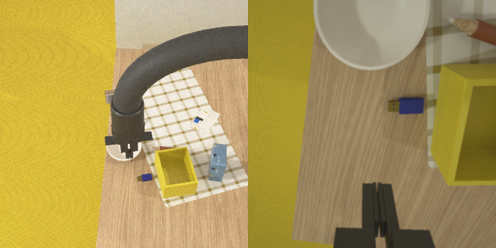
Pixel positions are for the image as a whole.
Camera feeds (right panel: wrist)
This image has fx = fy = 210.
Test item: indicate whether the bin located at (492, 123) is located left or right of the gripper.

right

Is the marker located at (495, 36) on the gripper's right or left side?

right

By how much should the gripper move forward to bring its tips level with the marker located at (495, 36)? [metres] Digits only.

0.103

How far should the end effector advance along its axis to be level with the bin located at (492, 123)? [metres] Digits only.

0.121

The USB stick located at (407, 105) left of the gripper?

no

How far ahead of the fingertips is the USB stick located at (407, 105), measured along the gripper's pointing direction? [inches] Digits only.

4.4

